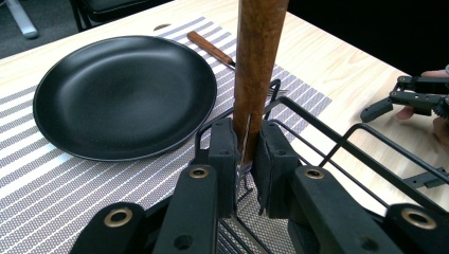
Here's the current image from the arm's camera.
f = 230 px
Prompt: Give your best guess for how wide the black plate is.
1: 4.3 in 2: 15.2 in 3: 8.1 in 4: 28.7 in
Response: 3

Prompt: Is the brown handle at 197,39 farther from the camera than the black plate, or is it the other way around?
1: the black plate 2: the brown handle
Response: 2

Prompt: distance camera the striped placemat
1: 18.2 in 2: 8.9 in
Response: 2

